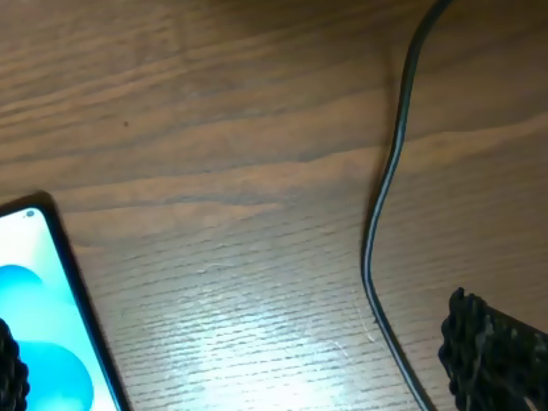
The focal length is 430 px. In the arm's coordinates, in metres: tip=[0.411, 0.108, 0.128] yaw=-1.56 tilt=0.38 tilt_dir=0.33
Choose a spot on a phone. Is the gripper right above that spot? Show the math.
Phone: at (42, 326)
Going straight down, the gripper lands at: (250, 246)
Offset right in the picture ≈ -0.117 m
Offset up in the picture ≈ -0.047 m
Picture right, in the arm's axes = (cos(yaw), sin(yaw)) = (cos(-1.56), sin(-1.56)) = (0.011, -1.000)
Picture up, in the arm's axes = (-sin(yaw), cos(yaw)) = (1.000, 0.011)
Move = offset right · picture right + offset up · picture up = -0.117 · (0.011, -1.000) + (-0.047) · (1.000, 0.011) = (-0.048, 0.116) m
New position = tip + move = (0.411, 0.108) + (-0.048, 0.116) = (0.363, 0.224) m
Distance to move = √((-0.048)² + 0.116²) = 0.126 m
Lined up (within 0.02 m)? 0.126 ≥ 0.02, so no
